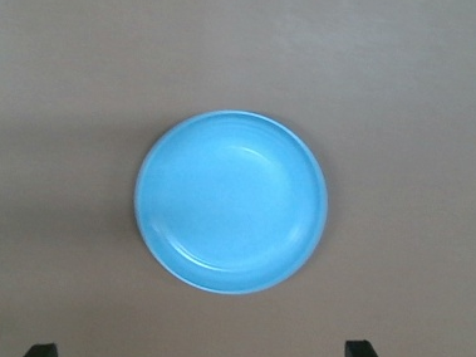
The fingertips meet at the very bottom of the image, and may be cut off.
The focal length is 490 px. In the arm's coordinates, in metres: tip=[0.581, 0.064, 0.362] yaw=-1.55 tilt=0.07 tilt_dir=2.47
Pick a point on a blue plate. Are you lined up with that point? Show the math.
Blue plate: at (230, 194)
Where the gripper would land: (236, 170)
Offset right in the image ≈ -0.007 m
Offset up in the image ≈ -0.026 m
Image right, in the arm's axes = (cos(yaw), sin(yaw)) = (cos(-1.55), sin(-1.55)) = (0.021, -1.000)
Image up, in the arm's axes = (-sin(yaw), cos(yaw)) = (1.000, 0.021)
Move = offset right * image right + offset up * image up = -0.007 * (0.021, -1.000) + (-0.026) * (1.000, 0.021) = (-0.026, 0.006) m
Goal = tip + move = (0.581, 0.064) + (-0.026, 0.006) = (0.555, 0.070) m
Distance to move = sqrt((-0.026)^2 + 0.006^2) = 0.027 m
Lined up (within 0.02 m)? 0.027 >= 0.02, so no
